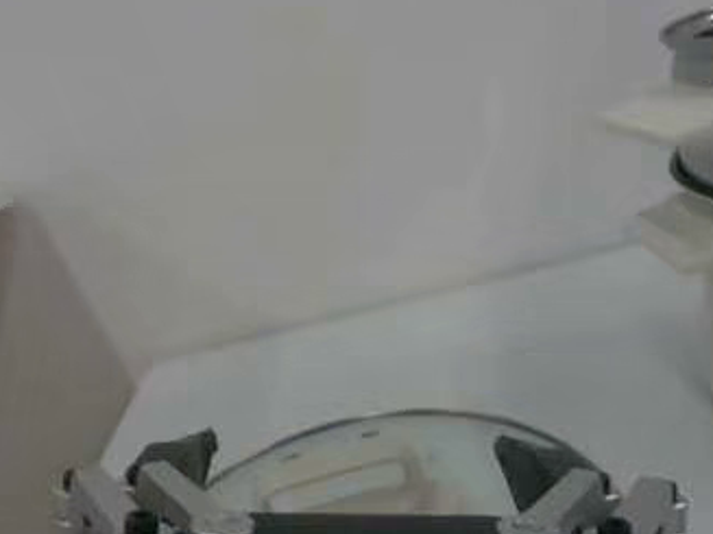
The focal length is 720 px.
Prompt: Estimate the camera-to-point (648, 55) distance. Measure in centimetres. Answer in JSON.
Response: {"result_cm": 63.5}

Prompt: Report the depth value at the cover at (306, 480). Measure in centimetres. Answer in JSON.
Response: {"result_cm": 35.0}

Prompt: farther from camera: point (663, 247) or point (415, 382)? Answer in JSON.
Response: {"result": "point (415, 382)"}

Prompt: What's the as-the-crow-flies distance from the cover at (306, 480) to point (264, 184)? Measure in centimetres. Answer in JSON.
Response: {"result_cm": 37.1}

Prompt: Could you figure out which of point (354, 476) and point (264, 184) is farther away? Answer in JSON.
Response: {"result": "point (264, 184)"}

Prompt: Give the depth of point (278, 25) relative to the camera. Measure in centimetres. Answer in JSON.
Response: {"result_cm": 62.1}

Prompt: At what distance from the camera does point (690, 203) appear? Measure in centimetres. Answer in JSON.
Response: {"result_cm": 36.1}

